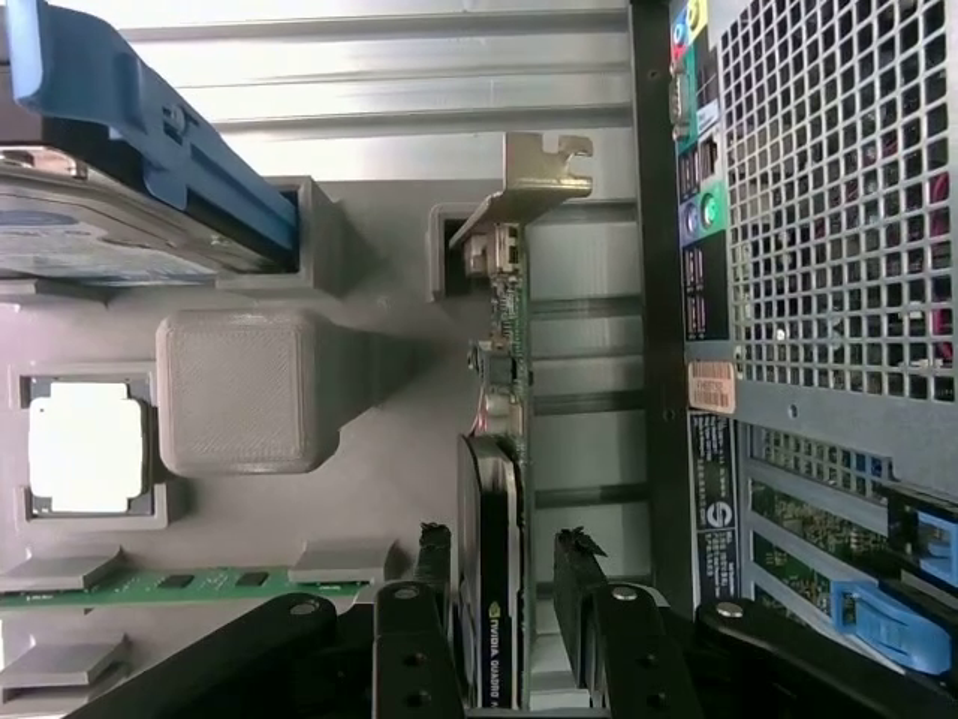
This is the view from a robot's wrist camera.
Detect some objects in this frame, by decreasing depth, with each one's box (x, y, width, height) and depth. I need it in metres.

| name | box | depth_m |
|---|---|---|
| green RAM stick | [0, 566, 365, 45] | 0.224 |
| hard drive | [458, 436, 67, 273] | 0.167 |
| hard drive | [0, 0, 299, 285] | 0.099 |

